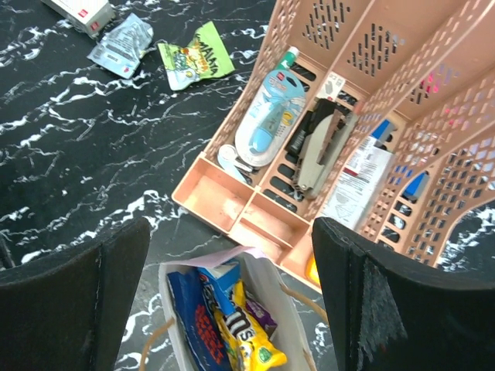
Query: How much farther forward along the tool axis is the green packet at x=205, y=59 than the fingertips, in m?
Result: 0.38 meters
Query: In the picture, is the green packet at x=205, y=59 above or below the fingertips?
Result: above
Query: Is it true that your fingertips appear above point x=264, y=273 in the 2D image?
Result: yes
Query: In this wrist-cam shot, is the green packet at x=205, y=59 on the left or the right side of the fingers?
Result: left
